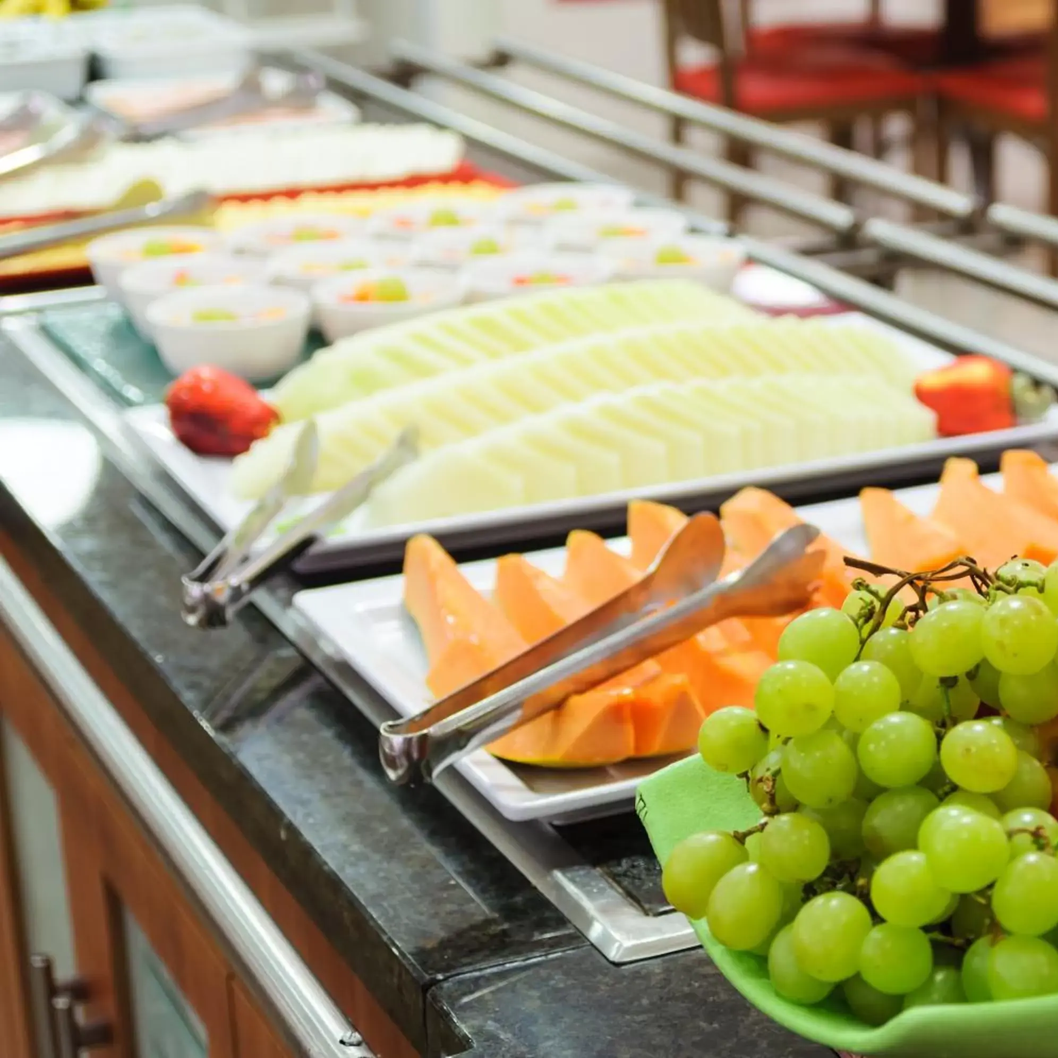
Tell me how far into the scene the bunch of green grapes near (952, 807) sits, measured from the camera. Use m. No need to be exact. Tell me briefly. -> It's roughly 1.0 metres from the lens.
Tell me how far into the scene the point at (996, 848) sits, measured from the camera. Use m. No need to be exact. Tell me briefly. -> It's roughly 0.9 metres from the lens.
Tell me how far into the scene the stainless steel tongs near (606, 642) sits, measured from the camera. Use m. No need to be exact. Tell me briefly. -> It's roughly 1.3 metres from the lens.
Tell me how far into the scene the point at (548, 511) sits, measured from the camera. Use m. No need to be exact. Tell me briefly. -> It's roughly 1.6 metres from the lens.
Tell me how far into the scene the point at (489, 805) sits, measured from the camera. Use m. No need to be exact. Tell me briefly. -> It's roughly 1.3 metres from the lens.
Tell me how far into the scene the point at (246, 677) sits, measured from the camera. Use m. No need to be exact. Tell me briefly. -> It's roughly 1.5 metres from the lens.
Kindly provide the distance between the bunch of green grapes near (952, 807) and the point at (489, 805). Use m. No need to be exact. Tell me briefly. -> Approximately 0.4 metres.
What distance separates the stainless steel tongs near (606, 642) from the point at (996, 848)? Use m. No need to be exact. Tell me briefly. -> About 0.4 metres, straight-line.
